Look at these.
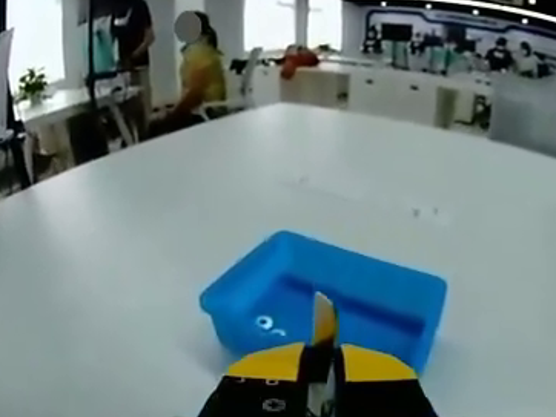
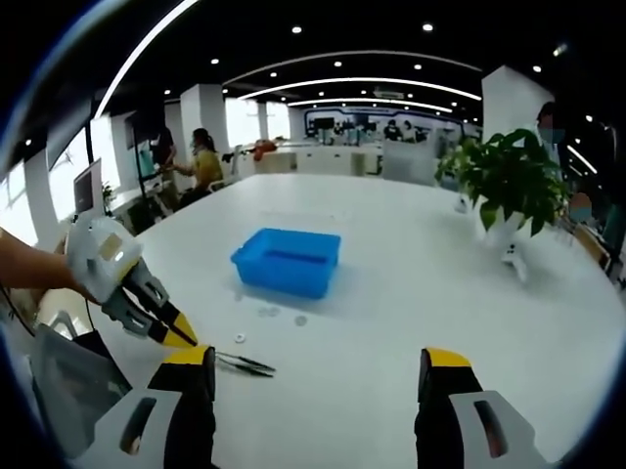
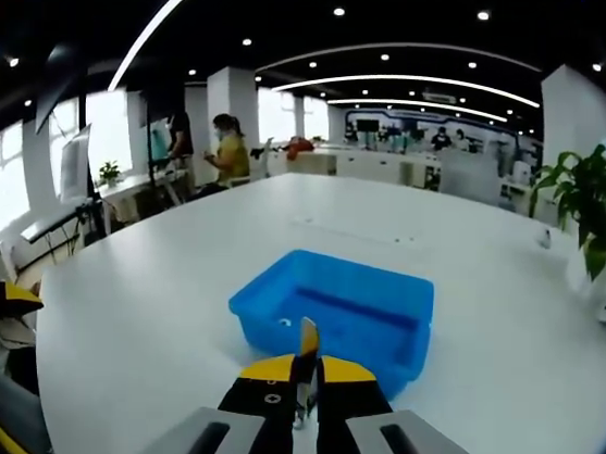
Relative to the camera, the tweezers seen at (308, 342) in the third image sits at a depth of 8.2 centimeters.
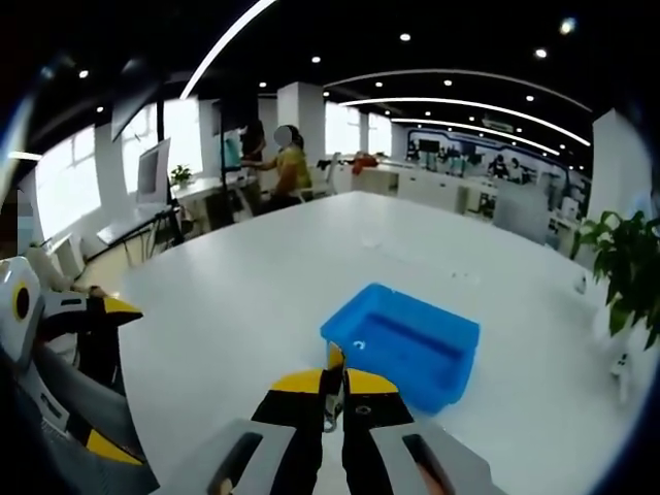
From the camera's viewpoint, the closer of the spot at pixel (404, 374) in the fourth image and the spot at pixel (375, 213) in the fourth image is the spot at pixel (404, 374) in the fourth image.
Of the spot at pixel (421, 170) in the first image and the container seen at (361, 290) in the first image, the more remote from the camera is the spot at pixel (421, 170) in the first image.
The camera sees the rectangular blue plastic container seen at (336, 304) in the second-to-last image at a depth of 25.4 centimeters.
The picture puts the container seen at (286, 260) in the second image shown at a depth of 40.5 centimeters.
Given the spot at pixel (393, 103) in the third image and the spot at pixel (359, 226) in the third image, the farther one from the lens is the spot at pixel (393, 103) in the third image.
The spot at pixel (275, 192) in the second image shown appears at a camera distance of 82.5 centimeters.
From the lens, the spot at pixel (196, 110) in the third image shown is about 405.9 centimeters away.
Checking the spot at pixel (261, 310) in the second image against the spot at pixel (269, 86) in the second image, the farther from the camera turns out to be the spot at pixel (269, 86) in the second image.
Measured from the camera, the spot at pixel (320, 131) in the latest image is 386.0 centimeters away.
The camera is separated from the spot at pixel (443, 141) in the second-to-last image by 428.7 centimeters.
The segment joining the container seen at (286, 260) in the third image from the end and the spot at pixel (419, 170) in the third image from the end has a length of 148.1 centimeters.
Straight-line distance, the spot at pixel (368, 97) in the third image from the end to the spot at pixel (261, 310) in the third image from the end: 609.8 centimeters.
